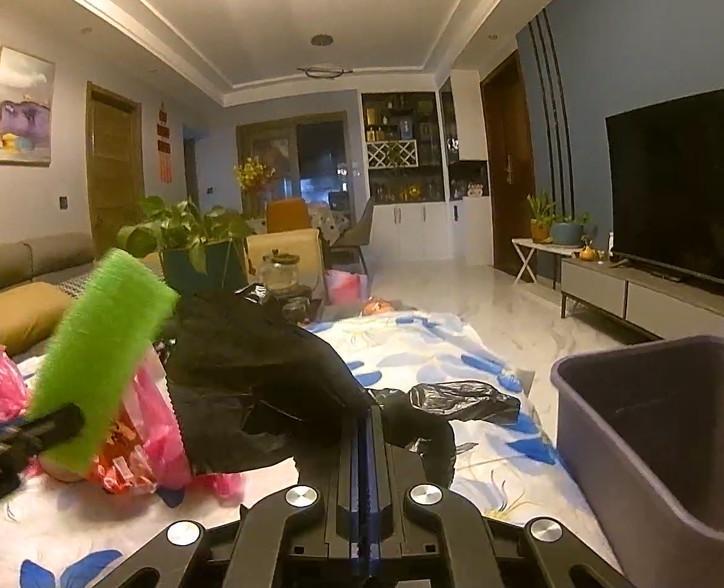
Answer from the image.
est. distance the surface at [528, 316] to the surface at [294, 444]:
250.0cm
deeper object, the surface at [528, 316] vs the surface at [523, 487]:
the surface at [528, 316]
nearest to cam (the surface at [85, 574]|the surface at [652, 322]):
the surface at [85, 574]
the surface at [294, 444] z-depth:
12.3cm
